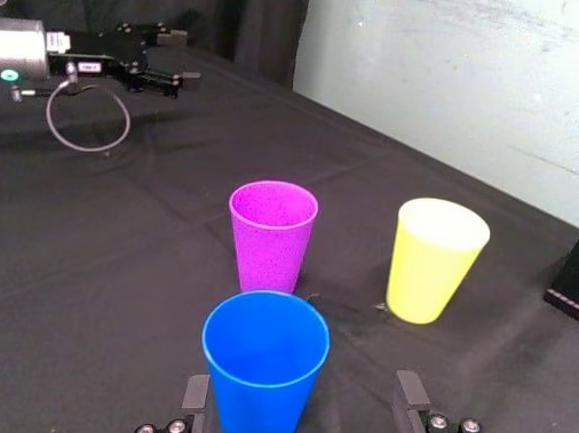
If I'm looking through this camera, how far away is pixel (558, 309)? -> It's 14.9 in away.
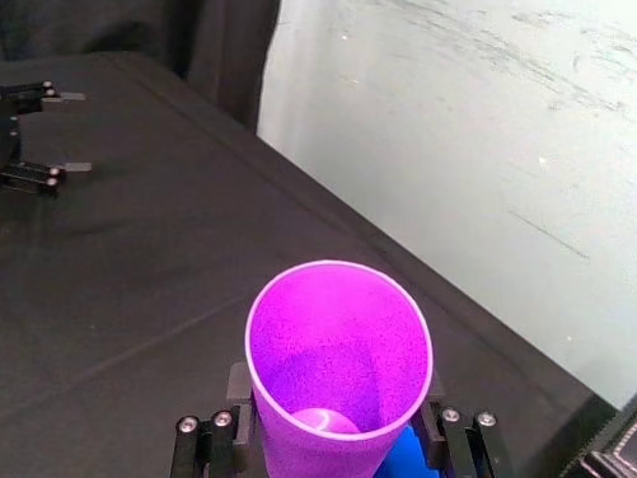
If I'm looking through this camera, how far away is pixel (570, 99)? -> It's 23.9 in away.
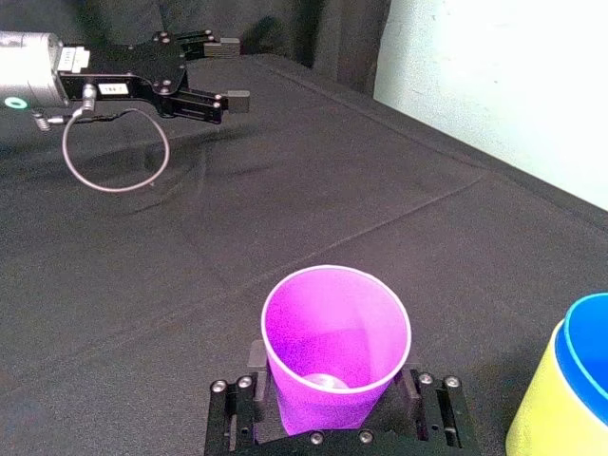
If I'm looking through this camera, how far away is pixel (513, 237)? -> It's 12.8 in away.
